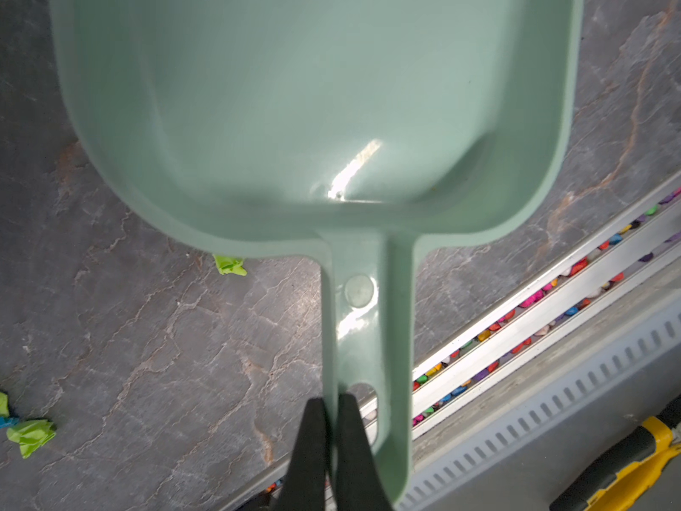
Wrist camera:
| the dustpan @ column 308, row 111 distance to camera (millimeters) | 96 |
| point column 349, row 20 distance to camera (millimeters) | 94 |
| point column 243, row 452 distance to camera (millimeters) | 240 |
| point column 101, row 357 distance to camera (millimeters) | 196 |
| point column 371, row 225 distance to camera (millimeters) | 92 |
